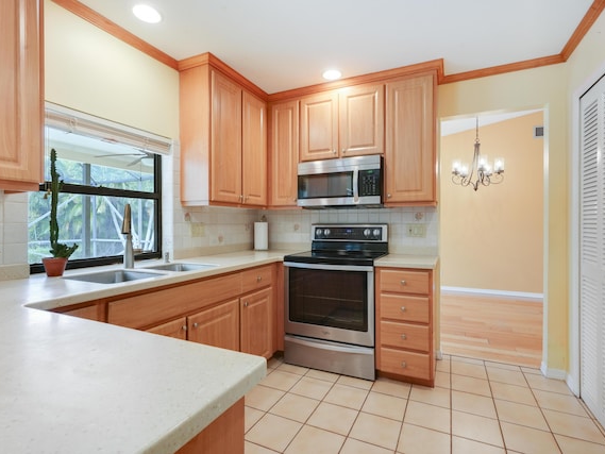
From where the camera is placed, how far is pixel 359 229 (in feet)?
9.31

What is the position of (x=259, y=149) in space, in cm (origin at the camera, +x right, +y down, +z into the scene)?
(-38, -71, 291)

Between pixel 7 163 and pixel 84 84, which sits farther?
pixel 84 84

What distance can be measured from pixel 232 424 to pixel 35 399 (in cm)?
32

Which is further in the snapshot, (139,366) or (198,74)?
(198,74)

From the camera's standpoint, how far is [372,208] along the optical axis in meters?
2.84

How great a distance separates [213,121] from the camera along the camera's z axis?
238cm

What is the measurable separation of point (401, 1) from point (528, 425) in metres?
2.45

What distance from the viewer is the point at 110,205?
7.39 ft

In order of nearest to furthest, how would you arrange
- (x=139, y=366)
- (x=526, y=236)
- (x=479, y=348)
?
(x=139, y=366)
(x=479, y=348)
(x=526, y=236)

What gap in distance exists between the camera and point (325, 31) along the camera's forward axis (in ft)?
6.56

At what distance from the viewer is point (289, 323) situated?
2535 mm

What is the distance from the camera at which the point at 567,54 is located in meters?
2.15

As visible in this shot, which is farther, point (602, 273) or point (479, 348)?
point (479, 348)

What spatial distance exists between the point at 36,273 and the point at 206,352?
1673 mm

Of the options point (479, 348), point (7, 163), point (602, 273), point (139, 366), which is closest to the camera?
point (139, 366)

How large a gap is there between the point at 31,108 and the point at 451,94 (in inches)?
107

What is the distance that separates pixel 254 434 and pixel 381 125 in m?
2.26

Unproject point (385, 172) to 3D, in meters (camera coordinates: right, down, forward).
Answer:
(0.67, -0.43, 2.52)

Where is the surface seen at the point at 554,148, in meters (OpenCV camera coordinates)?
(1.81, -0.56, 2.23)

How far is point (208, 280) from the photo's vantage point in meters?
1.93

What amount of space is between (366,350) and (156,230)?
181 cm

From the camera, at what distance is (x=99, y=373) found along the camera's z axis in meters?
0.58
